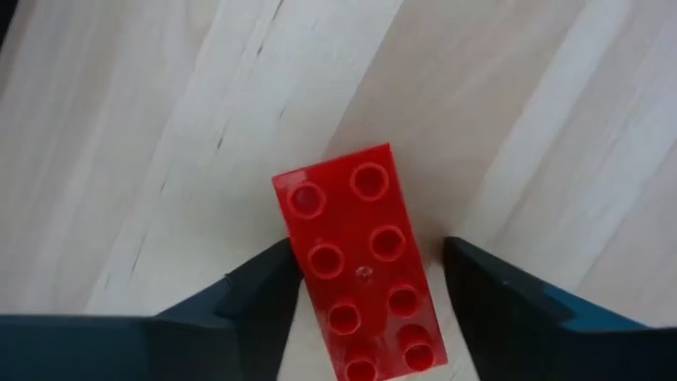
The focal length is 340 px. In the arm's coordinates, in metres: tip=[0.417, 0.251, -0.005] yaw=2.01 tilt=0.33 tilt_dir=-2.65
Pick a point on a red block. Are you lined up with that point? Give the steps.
Red block: pixel (361, 264)
Where the gripper would land: (373, 254)
Offset right in the image ~ -0.005 m
Offset up in the image ~ 0.002 m
Image right, in the arm's axes = (cos(yaw), sin(yaw)) = (cos(2.01), sin(2.01)) = (-0.425, 0.905)
Image up, in the arm's axes = (-sin(yaw), cos(yaw)) = (-0.905, -0.425)
Move = offset right * image right + offset up * image up = -0.005 * (-0.425, 0.905) + 0.002 * (-0.905, -0.425) = (0.000, -0.005) m
Goal = tip + move = (0.417, 0.251) + (0.000, -0.005) = (0.417, 0.246) m
Distance to move = sqrt(0.000**2 + (-0.005)**2) = 0.005 m
Lined up (within 0.02 m)? 0.005 < 0.02, so yes
